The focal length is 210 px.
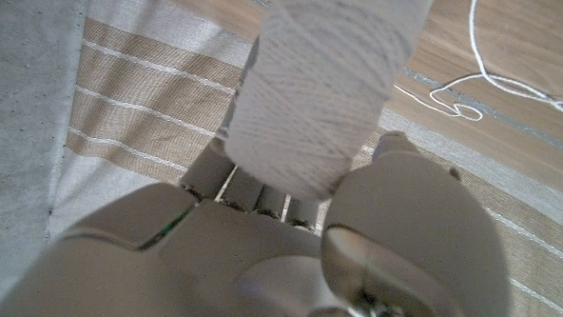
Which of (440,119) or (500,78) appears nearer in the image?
(500,78)

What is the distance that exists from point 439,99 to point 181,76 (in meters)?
0.499

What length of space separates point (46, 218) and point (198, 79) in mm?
584

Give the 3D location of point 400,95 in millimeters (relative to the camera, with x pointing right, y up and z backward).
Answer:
(171, 83, -307)

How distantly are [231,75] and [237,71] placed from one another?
16mm

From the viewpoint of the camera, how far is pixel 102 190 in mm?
558

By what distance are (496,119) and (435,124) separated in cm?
15.5

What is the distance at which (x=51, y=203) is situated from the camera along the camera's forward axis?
57.9cm

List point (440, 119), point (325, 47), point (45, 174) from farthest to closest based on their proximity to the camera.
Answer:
1. point (45, 174)
2. point (440, 119)
3. point (325, 47)

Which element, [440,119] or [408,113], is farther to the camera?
[408,113]

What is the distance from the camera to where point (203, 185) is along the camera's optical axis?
9.3cm

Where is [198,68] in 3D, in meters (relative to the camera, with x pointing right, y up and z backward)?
(-0.193, 0.192, -0.487)

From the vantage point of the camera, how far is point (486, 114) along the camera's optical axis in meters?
0.229

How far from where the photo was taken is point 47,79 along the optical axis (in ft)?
1.602

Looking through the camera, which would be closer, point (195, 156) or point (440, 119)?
point (440, 119)

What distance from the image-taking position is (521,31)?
4.29 inches

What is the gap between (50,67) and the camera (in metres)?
0.489

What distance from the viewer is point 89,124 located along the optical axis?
53.1 cm

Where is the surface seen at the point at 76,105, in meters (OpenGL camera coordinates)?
(-0.520, 0.124, -0.528)

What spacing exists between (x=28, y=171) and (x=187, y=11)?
1.766ft

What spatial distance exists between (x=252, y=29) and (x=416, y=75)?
0.834 ft

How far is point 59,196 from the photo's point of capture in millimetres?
573

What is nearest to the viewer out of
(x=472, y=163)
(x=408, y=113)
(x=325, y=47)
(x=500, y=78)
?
(x=325, y=47)
